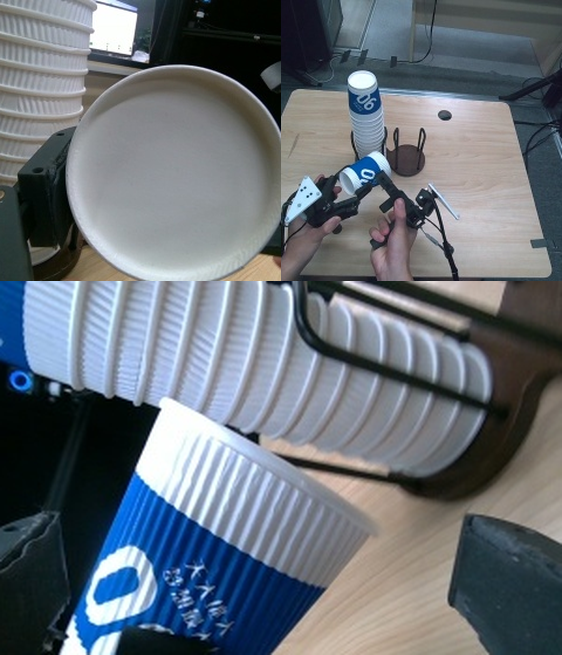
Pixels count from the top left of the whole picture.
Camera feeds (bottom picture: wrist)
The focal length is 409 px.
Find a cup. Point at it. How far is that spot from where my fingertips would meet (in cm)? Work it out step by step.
Where the fingertips would meet: pixel (255, 528), depth: about 11.2 cm
Cup: pixel (203, 581), depth: about 9.0 cm
Ahead = object depth - fingertip depth = 9.0 - 11.2 = -2.2 cm
Right of the fingertips: about -1.3 cm
Down from the fingertips: about 1.0 cm
Total distance = sqrt(ahead^2 + right^2 + down^2) = sqrt((-2.2)^2 + (-1.3)^2 + 1.0^2) = 2.7 cm
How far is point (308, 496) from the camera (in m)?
0.085
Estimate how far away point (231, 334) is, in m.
0.184
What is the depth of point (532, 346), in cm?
19.6
